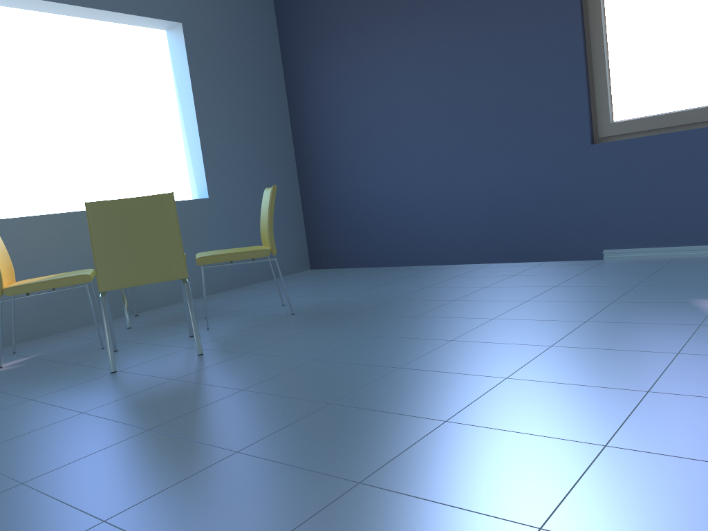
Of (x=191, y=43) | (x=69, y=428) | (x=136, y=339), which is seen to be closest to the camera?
(x=69, y=428)

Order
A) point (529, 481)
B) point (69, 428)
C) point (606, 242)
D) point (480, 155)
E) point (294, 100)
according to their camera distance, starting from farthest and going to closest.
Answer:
point (294, 100) → point (480, 155) → point (606, 242) → point (69, 428) → point (529, 481)

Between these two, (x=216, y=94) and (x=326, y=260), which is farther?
(x=326, y=260)

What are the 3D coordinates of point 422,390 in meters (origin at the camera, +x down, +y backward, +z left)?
(0.37, -1.79, -0.20)

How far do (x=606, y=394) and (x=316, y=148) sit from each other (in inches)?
153

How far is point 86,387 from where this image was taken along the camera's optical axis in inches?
91.7

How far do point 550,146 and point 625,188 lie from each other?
1.74 ft

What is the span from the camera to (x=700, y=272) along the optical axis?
3010mm

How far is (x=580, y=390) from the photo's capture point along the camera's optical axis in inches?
64.2

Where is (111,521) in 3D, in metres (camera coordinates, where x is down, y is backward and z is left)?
(0.52, -1.24, 0.49)

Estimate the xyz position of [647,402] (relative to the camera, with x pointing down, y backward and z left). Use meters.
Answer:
(0.33, -1.50, -0.72)

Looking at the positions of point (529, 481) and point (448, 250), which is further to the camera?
point (448, 250)

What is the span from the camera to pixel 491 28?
4.00m

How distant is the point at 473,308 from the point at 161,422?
5.10 feet

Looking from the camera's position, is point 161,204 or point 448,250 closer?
point 161,204

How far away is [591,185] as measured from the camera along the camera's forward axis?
3.77 m

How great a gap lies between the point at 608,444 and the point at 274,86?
4415 millimetres

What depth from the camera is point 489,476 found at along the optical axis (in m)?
1.22

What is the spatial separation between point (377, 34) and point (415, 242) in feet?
5.15

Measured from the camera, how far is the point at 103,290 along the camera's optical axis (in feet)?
8.24

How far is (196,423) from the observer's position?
176 cm

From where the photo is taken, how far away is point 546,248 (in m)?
4.02

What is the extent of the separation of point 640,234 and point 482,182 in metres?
1.08
